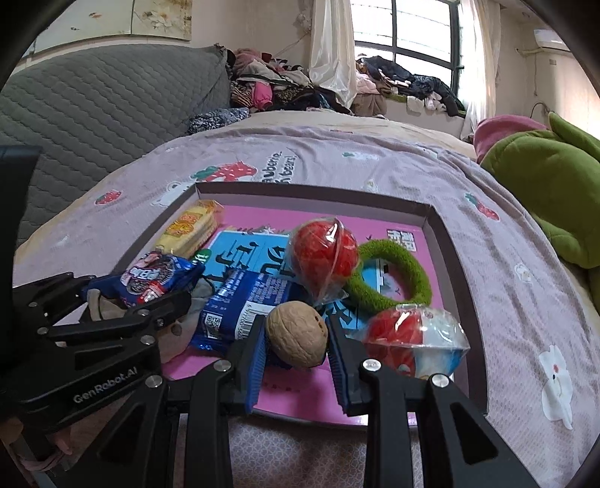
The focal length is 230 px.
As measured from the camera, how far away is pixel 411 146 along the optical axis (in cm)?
48.3

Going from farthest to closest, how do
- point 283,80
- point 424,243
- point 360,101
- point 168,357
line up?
point 360,101
point 283,80
point 424,243
point 168,357

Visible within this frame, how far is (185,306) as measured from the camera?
13.5cm

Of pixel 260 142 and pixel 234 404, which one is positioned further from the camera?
pixel 260 142

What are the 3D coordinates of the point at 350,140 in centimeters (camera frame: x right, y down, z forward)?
(13.5, -31.5, 52.5)

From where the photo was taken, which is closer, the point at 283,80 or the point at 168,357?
the point at 168,357

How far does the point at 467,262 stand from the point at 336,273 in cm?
17.5

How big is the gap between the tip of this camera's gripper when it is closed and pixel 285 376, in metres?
0.04

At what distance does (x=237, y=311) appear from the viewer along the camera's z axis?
138 mm

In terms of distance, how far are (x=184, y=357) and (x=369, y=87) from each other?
8.385 ft

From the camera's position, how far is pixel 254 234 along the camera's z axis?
0.771 feet

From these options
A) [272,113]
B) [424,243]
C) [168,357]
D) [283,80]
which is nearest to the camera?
[168,357]

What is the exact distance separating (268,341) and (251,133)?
654 mm

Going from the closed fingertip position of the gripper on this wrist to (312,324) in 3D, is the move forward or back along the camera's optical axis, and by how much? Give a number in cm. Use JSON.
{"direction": "back", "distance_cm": 2.7}

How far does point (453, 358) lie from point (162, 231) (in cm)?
28.2

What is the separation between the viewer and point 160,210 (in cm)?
28.6

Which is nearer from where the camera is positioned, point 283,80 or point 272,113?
point 272,113

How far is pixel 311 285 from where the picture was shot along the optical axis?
5.75 inches

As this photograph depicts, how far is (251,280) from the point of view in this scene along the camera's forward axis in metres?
0.16

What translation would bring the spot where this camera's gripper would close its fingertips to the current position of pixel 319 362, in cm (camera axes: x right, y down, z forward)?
(0.9, 1.0, -2.9)

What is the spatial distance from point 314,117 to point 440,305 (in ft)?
3.67

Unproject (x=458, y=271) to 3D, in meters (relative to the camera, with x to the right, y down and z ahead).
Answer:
(0.137, 0.008, 0.162)

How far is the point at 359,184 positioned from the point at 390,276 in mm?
188

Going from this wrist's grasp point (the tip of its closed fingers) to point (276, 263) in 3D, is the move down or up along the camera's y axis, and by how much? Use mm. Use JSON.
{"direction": "up", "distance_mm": 36}

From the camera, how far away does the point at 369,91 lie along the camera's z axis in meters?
1.75

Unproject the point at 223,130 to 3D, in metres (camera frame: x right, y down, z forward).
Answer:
(-0.313, -0.559, 0.820)

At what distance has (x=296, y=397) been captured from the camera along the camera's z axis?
4.86 inches
